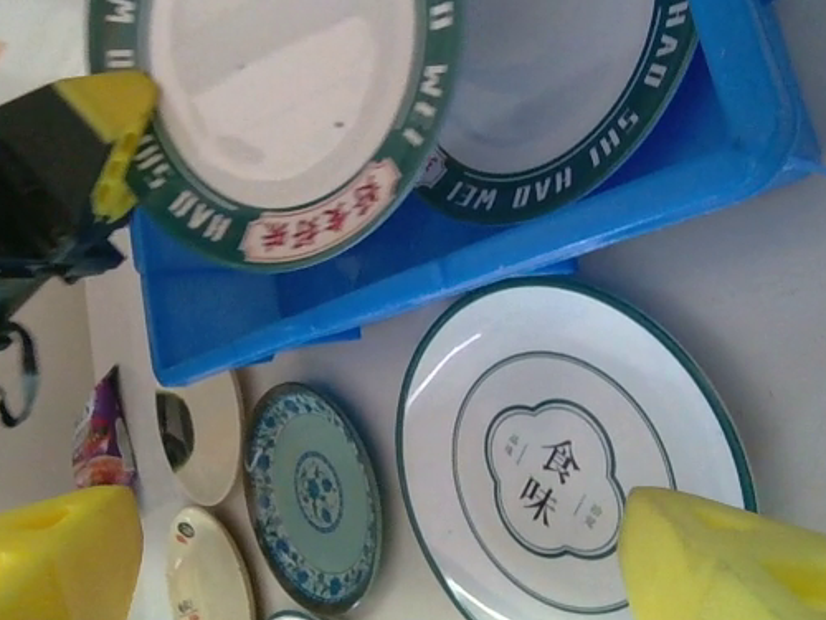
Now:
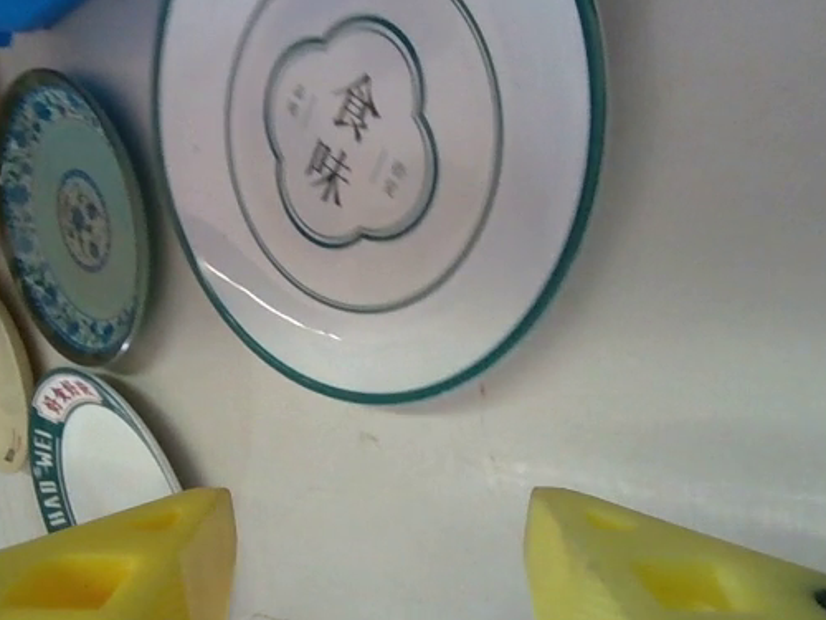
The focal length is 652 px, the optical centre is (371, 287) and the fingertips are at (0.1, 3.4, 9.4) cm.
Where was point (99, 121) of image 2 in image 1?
[342, 423]
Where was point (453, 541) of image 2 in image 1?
out of view
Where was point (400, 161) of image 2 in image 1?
[598, 504]
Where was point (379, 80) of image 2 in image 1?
[578, 446]
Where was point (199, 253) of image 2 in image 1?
[429, 542]
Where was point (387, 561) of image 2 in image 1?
out of view
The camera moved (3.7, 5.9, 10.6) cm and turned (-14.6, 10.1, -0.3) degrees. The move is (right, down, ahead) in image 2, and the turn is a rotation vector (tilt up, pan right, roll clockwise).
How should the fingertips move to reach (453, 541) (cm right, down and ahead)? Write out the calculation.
In image 1: out of view, so can't triangulate
Estimated depth ≈ 22.8 cm
Right of the camera = (x - centre x) × depth / focal length = (453 - 371) × 22.8 / 652 = 2.9 cm
Down from the camera = (y - centre y) × depth / focal length = (541 - 287) × 22.8 / 652 = 8.9 cm
From the fingertips = (right, down, depth) - fingertips = (2.9, 8.9, 22.8) - (0.1, 3.4, 9.4) = (2.8, 5.5, 13.4) cm
If I closed now, would that point be between the fingertips? no
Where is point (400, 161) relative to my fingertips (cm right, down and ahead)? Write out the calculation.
In image 1: (598, 504)
Lens distortion: small
With the camera's turn undone = (598, 504) rotated by (14.6, -10.1, 0.3) degrees = (467, 326)
Disparity in y = 326 - 161 = 165 px
Pixels from centre = 326 - 287 = 39 px
Depth = (focal length × move down - pixels from centre × move ahead) / disparity = (652 × 5.9 - 39 × 10.6) / 165 = (3846.8 - 413.4) / 165 = 3433.4 / 165 = 20.8 cm
Right of the camera = (x - centre x) × depth / focal length = (400 - 371) × 20.8 / 652 = 0.9 cm
Down from the camera = (y - centre y) × depth / focal length = (161 - 287) × 20.8 / 652 = -4.0 cm
From the fingertips = (right, down, depth) - fingertips = (0.9, -4.0, 20.8) - (0.1, 3.4, 9.4) = (0.8, -7.4, 11.4) cm
If I closed now, would that point be between the fingertips? no
